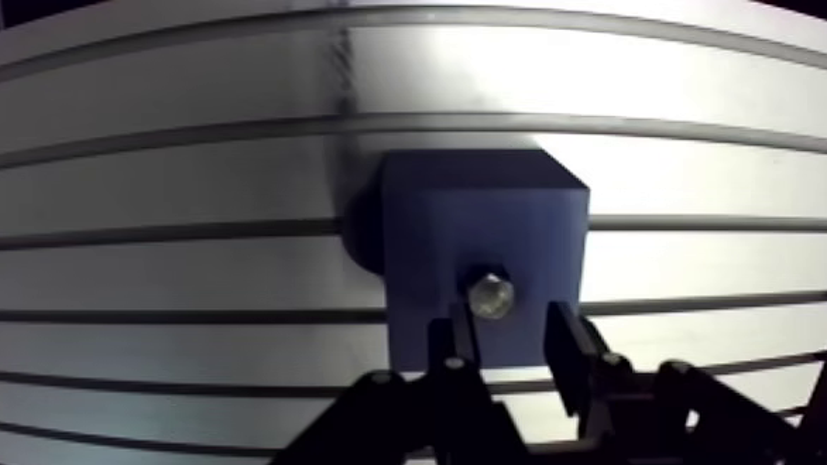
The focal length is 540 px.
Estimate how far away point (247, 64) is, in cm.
22.7
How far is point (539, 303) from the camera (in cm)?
20.0
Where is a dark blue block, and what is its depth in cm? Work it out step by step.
Position in the image: (481, 207)
Opposite edges: (384, 261), (581, 255)
Size in the image = sqrt((581 - 384)^2 + (261 - 255)^2) = 197 px
Actual size ≈ 7.2 cm
Depth = focal length * actual size / size in the image = 540 * 7.2 / 197 = 19.7 cm
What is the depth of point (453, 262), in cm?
19.3
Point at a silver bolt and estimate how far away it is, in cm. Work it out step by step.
Position in the image: (491, 290)
Opposite edges: (481, 317), (500, 278)
Size in the image = sqrt((500 - 481)^2 + (317 - 278)^2) = 43 px
Actual size ≈ 1.6 cm
Depth = focal length * actual size / size in the image = 540 * 1.6 / 43 = 20.1 cm
